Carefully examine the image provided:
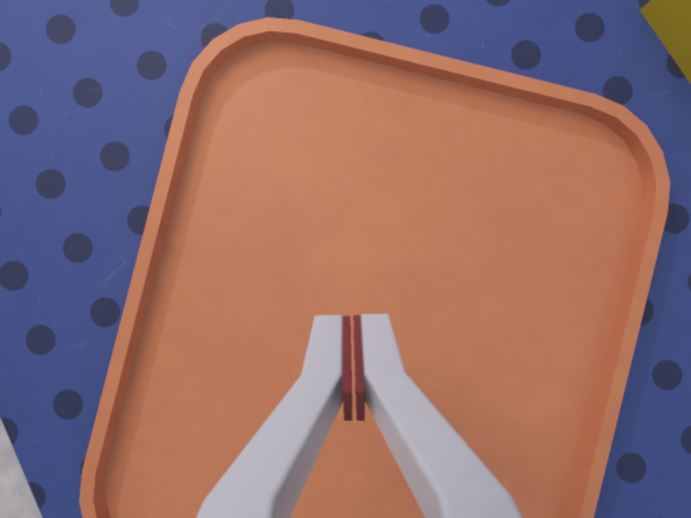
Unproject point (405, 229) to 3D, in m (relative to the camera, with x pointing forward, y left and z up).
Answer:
(0.200, -0.031, 0.016)

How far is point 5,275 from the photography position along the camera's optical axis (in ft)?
0.67

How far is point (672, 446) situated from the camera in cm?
20.1

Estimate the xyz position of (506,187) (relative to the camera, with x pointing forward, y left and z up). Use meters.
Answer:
(0.200, -0.084, 0.038)

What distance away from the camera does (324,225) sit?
200 millimetres

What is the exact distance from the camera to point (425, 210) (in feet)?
0.66

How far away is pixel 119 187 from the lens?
0.20 m

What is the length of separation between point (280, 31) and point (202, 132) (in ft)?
0.21

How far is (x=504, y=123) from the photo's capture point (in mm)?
200

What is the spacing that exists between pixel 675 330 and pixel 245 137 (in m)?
0.25

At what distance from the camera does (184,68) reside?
0.669ft

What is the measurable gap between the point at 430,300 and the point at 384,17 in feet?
0.50

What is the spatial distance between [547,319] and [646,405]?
7.0cm

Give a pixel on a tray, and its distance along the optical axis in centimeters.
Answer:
[402,226], 20.0 centimeters

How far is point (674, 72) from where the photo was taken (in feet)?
0.67
